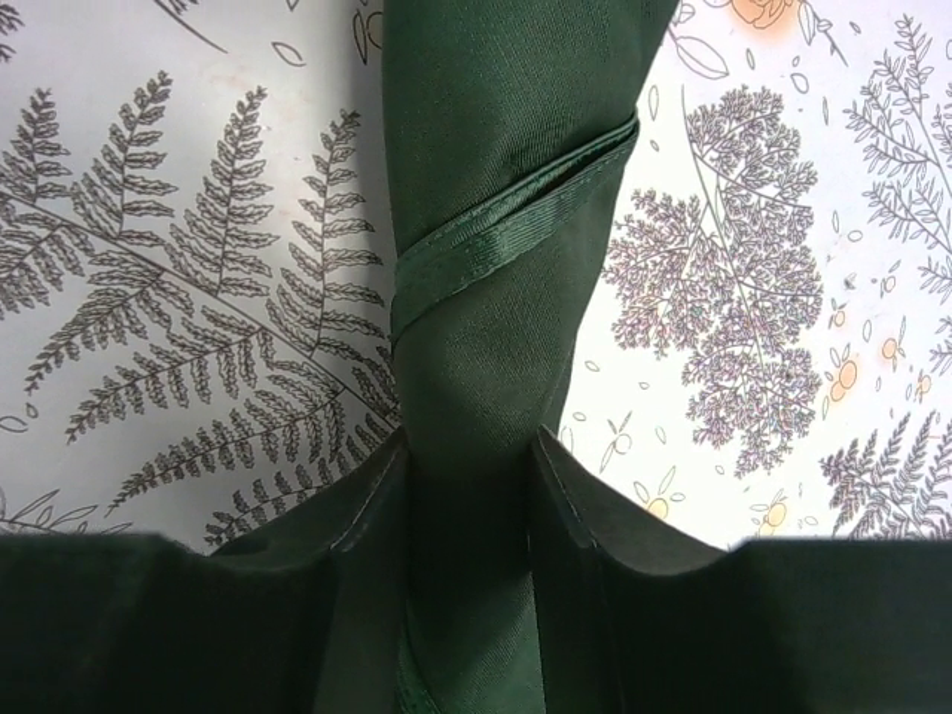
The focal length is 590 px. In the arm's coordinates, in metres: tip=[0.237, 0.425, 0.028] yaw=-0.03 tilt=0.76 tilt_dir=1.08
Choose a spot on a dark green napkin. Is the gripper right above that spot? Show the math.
Dark green napkin: pixel (510, 122)
Spot straight below the gripper: (471, 438)
Error right in the image: about -0.001 m
Error up in the image: about 0.072 m
Image right, in the arm's axes = (cos(yaw), sin(yaw)) = (cos(-0.03), sin(-0.03)) = (1.000, -0.030)
Image up, in the arm's axes = (-sin(yaw), cos(yaw)) = (0.030, 1.000)
Move = error right * image right + error up * image up = -0.001 * (1.000, -0.030) + 0.072 * (0.030, 1.000) = (0.001, 0.072) m
Goal = tip + move = (0.237, 0.425) + (0.001, 0.072) = (0.238, 0.497) m
Distance to move = sqrt(0.001^2 + 0.072^2) = 0.072 m
Lined up (within 0.02 m)? 0.072 >= 0.02, so no
